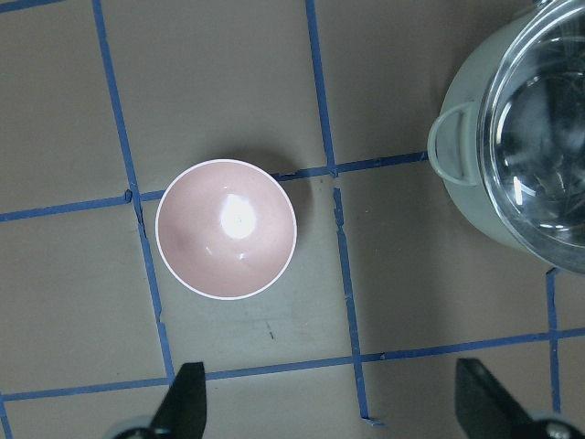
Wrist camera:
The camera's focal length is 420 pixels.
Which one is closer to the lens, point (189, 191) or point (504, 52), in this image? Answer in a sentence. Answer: Point (504, 52) is closer.
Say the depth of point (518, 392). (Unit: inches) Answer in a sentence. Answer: I'd say 20.7 inches.
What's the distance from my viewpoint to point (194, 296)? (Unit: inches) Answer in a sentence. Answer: It's about 20.7 inches away.
